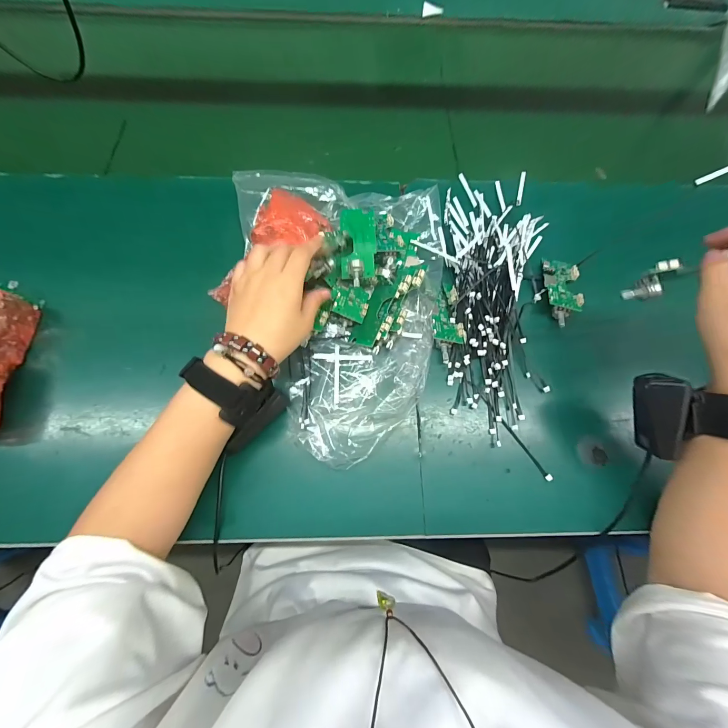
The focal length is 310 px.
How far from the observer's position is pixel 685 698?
0.198 metres

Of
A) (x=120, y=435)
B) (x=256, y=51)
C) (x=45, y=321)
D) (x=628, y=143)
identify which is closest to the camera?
(x=120, y=435)

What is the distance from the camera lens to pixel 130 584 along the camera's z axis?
0.210 metres

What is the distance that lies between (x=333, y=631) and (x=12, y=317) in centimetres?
43.5

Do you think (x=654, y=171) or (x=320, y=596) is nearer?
(x=320, y=596)

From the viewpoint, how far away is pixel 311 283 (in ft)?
1.165

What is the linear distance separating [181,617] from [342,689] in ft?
0.438

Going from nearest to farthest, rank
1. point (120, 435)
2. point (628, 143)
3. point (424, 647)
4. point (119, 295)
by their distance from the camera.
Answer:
point (424, 647) < point (120, 435) < point (119, 295) < point (628, 143)

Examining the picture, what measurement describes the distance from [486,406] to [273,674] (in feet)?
0.925

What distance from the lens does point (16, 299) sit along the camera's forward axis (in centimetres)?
32.2

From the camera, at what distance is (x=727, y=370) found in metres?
0.244

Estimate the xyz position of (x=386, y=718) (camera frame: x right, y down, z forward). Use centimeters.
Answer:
(1.3, 20.7, 18.1)

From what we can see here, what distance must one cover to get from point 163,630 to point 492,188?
1.880 feet

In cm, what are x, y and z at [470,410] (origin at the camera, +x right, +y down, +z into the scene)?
(11.6, 5.0, 33.6)

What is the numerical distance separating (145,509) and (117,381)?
0.546 feet

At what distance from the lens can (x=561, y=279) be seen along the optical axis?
0.376m

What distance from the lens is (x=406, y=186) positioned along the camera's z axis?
425 mm

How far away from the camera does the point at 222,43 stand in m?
0.627

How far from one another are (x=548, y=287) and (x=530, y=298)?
0.072 feet

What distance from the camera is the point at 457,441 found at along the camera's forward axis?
32.6 cm

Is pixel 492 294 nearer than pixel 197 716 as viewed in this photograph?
No

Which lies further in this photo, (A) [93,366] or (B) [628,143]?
(B) [628,143]

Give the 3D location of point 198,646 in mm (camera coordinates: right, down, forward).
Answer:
(-132, 225, 247)
